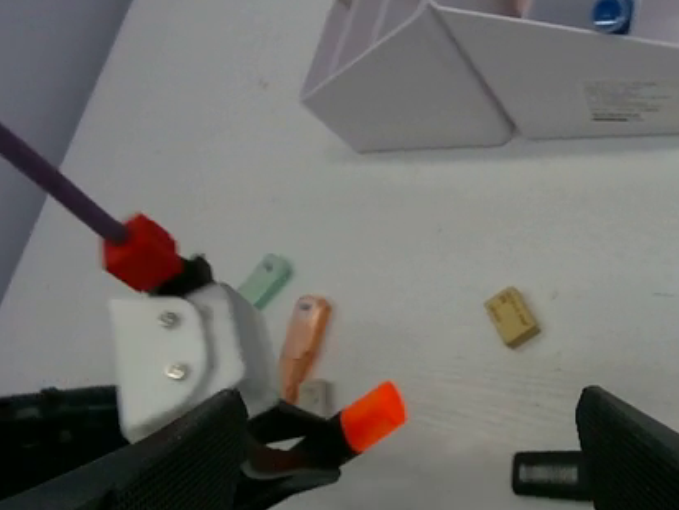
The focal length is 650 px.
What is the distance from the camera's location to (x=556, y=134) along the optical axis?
421 mm

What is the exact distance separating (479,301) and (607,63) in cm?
16.0

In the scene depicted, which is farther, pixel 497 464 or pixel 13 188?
pixel 13 188

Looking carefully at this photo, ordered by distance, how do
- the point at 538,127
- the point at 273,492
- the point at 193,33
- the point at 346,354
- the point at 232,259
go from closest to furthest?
1. the point at 273,492
2. the point at 538,127
3. the point at 346,354
4. the point at 232,259
5. the point at 193,33

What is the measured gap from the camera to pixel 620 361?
0.343m

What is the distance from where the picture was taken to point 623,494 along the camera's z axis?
0.111 m

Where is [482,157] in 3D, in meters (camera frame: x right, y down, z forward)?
(0.102, -0.069, 0.459)

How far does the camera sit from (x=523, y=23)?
335mm

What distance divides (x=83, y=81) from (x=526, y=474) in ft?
2.559

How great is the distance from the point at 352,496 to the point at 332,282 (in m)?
0.160

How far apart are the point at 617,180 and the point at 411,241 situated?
146 mm

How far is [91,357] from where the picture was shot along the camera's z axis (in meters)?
0.629

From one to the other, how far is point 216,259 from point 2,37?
1.470 feet

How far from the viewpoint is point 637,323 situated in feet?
1.137

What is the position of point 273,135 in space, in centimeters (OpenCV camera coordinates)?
(-5.7, -10.6, 60.5)

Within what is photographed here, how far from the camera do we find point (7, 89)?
822 millimetres

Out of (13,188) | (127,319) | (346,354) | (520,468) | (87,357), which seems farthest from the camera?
(13,188)

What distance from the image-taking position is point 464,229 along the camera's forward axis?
1.449 ft

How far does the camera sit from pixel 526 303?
0.391 meters

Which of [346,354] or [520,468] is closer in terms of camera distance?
[520,468]

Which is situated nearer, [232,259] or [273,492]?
[273,492]

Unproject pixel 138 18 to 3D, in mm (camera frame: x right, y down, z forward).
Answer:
(-244, -290, 857)

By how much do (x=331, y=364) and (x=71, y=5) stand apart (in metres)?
0.660
